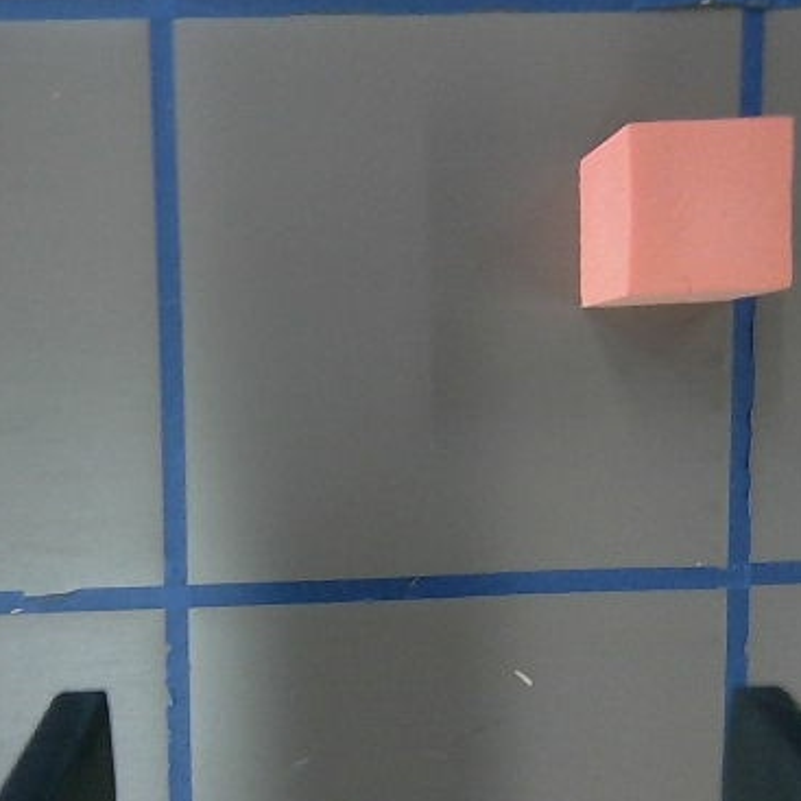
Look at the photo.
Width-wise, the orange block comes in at 7.8 centimetres.
